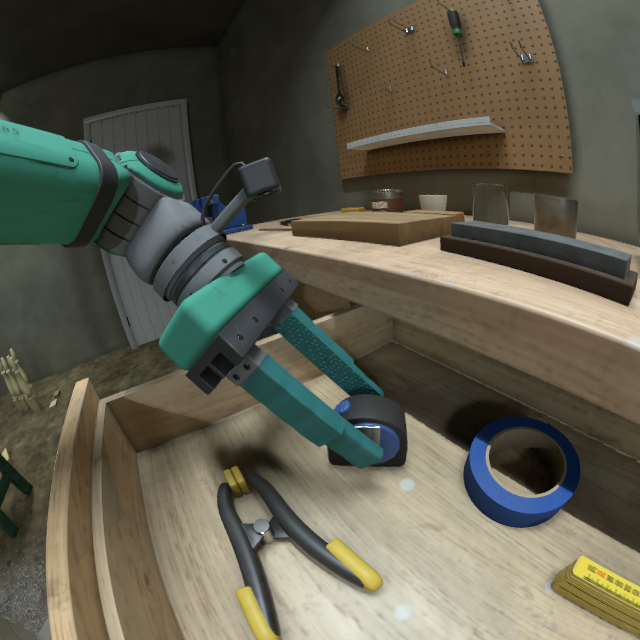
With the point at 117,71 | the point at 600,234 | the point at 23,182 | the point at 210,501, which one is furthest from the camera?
the point at 117,71

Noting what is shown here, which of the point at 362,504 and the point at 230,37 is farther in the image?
the point at 230,37

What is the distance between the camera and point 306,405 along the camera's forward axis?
18.1cm

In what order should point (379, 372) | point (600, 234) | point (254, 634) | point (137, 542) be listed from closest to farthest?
1. point (254, 634)
2. point (137, 542)
3. point (379, 372)
4. point (600, 234)

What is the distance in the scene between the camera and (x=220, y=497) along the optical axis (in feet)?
0.648

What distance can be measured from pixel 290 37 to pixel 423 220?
5.087 feet

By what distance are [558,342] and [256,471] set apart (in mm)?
275

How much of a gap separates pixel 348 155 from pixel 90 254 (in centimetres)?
219.3

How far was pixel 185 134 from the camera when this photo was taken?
188.3cm

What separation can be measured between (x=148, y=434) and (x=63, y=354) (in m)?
2.672

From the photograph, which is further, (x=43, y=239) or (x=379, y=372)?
(x=379, y=372)

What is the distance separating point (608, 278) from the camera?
0.467 feet

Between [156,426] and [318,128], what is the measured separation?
1357 millimetres

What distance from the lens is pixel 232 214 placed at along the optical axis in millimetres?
187

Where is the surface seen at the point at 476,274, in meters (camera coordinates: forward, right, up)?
(0.222, 0.135, 0.039)

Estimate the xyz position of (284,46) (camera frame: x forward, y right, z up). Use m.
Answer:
(1.083, -0.196, 1.514)

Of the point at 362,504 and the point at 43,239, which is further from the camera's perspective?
the point at 362,504

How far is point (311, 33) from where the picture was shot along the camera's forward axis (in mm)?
900

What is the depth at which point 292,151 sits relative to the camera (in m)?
1.393

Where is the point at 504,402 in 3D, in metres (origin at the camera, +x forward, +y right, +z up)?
(0.285, 0.219, -0.098)

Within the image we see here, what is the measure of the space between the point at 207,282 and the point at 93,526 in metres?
0.186

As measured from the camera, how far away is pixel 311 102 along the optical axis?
1.117 metres

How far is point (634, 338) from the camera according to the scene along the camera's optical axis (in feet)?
0.321
